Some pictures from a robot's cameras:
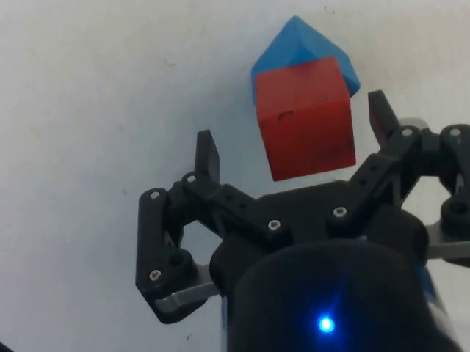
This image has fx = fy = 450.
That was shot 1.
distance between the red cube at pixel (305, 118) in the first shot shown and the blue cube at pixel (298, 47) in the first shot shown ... 5.5 centimeters.
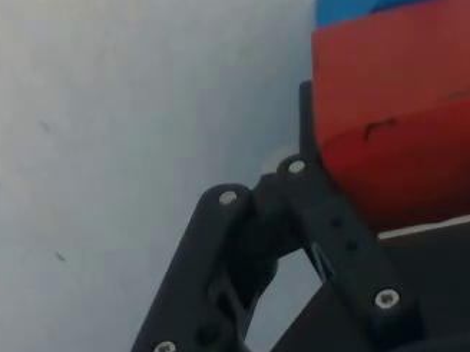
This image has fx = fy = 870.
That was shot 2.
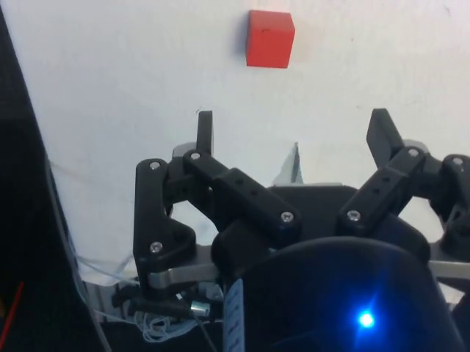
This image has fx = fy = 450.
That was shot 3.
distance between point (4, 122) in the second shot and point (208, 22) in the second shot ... 9.2 centimeters.
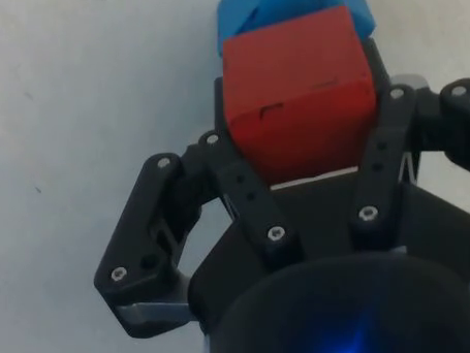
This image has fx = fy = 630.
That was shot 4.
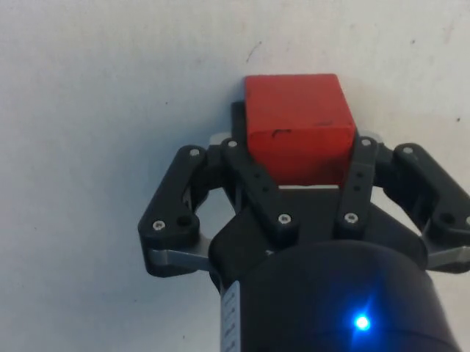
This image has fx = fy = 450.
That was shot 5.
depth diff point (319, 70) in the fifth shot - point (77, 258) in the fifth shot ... -10.2 centimeters.
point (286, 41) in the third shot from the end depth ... 51.4 centimeters.
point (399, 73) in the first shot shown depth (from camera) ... 32.8 centimeters.
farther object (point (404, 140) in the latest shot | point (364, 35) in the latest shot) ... Point (404, 140) in the latest shot.
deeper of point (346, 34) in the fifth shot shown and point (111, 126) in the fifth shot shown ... Point (111, 126) in the fifth shot shown.
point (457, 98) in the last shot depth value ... 25.3 centimeters.
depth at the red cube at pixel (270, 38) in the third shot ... 51.2 centimeters.
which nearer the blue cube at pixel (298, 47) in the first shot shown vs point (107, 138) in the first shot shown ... The blue cube at pixel (298, 47) in the first shot shown.
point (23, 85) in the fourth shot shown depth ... 34.0 centimeters.
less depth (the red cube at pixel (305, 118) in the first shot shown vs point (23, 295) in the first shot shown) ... The red cube at pixel (305, 118) in the first shot shown.
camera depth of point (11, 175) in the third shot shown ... 105.1 centimeters.
